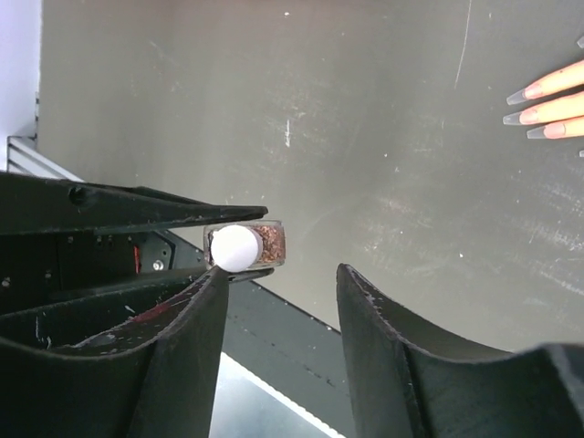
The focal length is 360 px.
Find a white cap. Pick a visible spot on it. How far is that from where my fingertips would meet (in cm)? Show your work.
Where the fingertips would meet: at (282, 270), depth: about 14.9 cm
White cap: at (235, 245), depth: about 13.9 cm
Ahead = object depth - fingertip depth = 13.9 - 14.9 = -1.0 cm
Right of the fingertips: about -1.8 cm
Down from the fingertips: about -1.1 cm
Total distance = sqrt(ahead^2 + right^2 + down^2) = sqrt((-1.0)^2 + (-1.8)^2 + (-1.1)^2) = 2.3 cm
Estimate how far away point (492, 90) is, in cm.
28.1
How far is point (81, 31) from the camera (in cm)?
48.4
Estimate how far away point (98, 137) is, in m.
0.511
